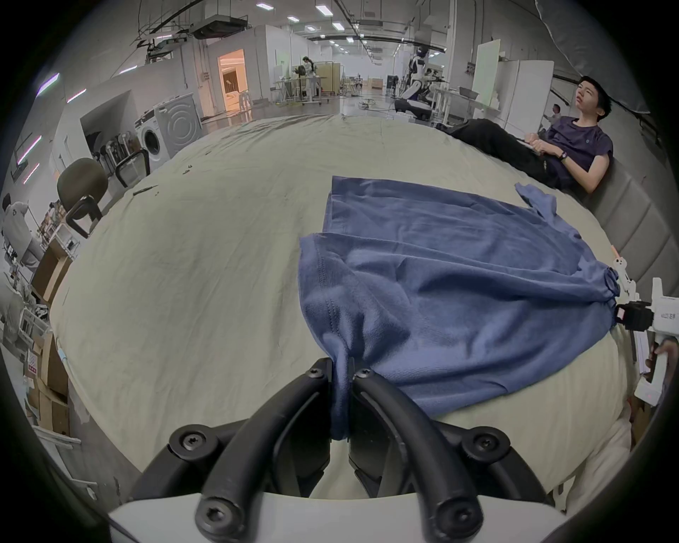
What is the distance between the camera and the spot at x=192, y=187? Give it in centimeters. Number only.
33.6

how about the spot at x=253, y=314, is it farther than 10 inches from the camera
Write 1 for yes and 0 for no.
0

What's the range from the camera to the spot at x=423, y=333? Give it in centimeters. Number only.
15.0

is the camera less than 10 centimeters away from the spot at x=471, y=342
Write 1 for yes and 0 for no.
0

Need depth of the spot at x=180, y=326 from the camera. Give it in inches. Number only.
6.3

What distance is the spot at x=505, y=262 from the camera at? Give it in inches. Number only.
8.4

